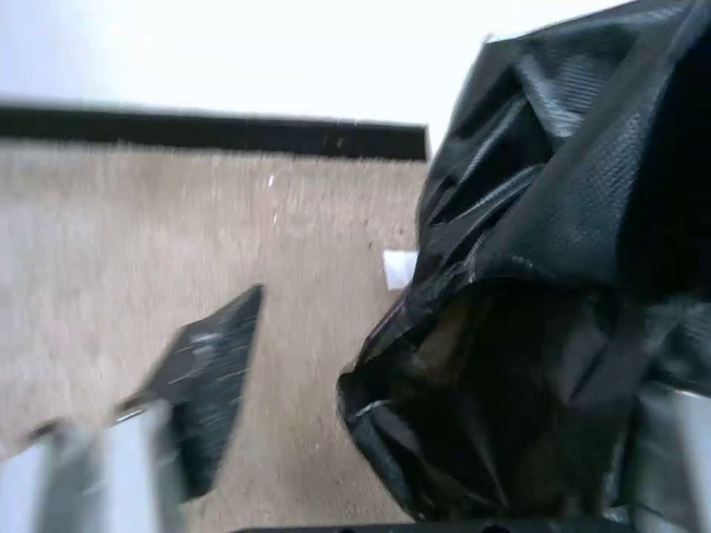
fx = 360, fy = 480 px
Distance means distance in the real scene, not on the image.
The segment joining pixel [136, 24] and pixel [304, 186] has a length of 0.270 metres.
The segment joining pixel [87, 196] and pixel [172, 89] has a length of 0.164 metres.
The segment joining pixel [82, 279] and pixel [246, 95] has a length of 0.284 metres.
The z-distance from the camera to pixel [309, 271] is 0.489 metres.
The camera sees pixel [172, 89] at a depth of 0.519 metres.
